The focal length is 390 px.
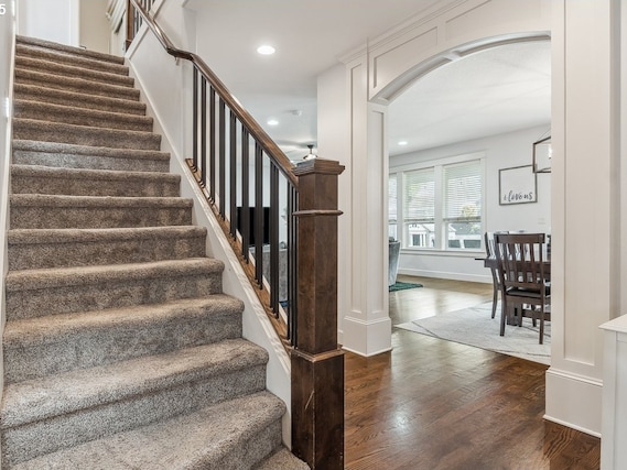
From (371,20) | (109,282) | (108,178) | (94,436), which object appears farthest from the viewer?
(371,20)

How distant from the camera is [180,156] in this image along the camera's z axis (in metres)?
2.61

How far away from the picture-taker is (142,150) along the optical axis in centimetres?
277

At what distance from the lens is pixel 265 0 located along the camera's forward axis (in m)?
2.56

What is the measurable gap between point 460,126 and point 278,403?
587 centimetres

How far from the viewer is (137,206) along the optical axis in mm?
2158

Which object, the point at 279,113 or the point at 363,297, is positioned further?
the point at 279,113

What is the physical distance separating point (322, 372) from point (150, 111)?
9.07 ft

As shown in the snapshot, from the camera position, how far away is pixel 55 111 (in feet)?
8.61

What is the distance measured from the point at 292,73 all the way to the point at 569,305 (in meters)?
3.08

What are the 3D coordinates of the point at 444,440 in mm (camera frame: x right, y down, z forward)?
(632, 994, 1872)

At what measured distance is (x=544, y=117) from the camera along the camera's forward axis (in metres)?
5.79

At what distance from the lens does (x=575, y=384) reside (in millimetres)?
2005

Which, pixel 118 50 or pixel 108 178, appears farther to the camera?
pixel 118 50

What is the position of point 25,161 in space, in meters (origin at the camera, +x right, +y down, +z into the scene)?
(-1.65, -0.42, 2.19)

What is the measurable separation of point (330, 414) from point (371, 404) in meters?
0.93

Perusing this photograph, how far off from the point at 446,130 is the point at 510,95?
182 centimetres

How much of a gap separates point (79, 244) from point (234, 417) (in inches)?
43.2

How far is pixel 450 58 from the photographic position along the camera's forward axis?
2.75m

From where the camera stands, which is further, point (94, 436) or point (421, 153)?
point (421, 153)

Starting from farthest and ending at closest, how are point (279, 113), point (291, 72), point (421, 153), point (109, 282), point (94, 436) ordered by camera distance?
point (421, 153), point (279, 113), point (291, 72), point (109, 282), point (94, 436)

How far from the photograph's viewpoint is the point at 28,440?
3.71ft

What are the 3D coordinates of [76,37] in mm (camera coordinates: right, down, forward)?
(-3662, -3048, 5903)
